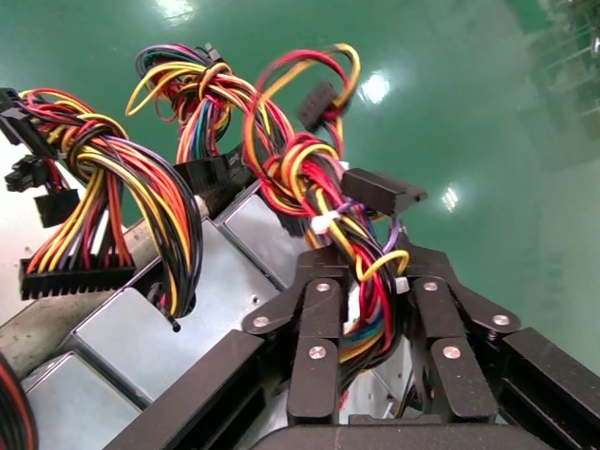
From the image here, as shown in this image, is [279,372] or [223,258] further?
[223,258]

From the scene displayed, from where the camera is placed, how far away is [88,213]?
8.63 inches

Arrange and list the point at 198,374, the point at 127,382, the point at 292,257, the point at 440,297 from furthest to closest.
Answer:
the point at 292,257, the point at 127,382, the point at 440,297, the point at 198,374

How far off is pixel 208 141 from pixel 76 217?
0.274ft

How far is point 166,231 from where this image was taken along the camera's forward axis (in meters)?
0.193

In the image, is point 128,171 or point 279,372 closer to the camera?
point 279,372

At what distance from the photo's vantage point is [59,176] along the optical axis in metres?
0.223

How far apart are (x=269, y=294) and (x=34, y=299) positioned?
113 mm

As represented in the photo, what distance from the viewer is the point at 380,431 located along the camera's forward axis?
2.57 inches

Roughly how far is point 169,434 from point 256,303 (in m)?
0.149

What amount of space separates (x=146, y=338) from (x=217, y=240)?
0.058m

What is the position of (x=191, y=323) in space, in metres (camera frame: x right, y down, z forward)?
(-0.051, 0.046, 0.200)

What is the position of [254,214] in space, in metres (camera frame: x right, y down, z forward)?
(-0.024, -0.006, 0.233)

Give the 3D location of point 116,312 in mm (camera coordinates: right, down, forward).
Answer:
(-78, 38, 184)

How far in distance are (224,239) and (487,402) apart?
16.6 cm

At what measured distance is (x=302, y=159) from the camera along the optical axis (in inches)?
6.20

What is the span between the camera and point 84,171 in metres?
0.222

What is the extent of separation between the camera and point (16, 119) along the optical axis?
0.642ft

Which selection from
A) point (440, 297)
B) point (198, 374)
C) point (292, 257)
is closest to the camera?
point (198, 374)

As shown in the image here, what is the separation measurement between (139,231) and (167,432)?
0.177 m

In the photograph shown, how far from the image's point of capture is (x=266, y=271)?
0.756 feet

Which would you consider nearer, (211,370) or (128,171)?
(211,370)

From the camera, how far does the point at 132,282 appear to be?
0.194 metres
